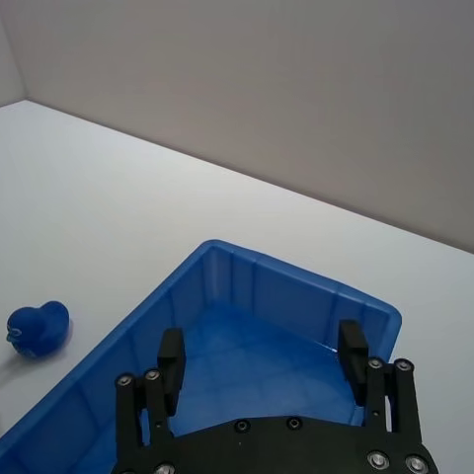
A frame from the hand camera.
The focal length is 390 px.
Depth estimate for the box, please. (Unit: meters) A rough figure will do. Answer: 0.35 m
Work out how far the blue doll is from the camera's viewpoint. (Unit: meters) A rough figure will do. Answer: 0.32 m
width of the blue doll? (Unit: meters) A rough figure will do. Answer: 0.05 m
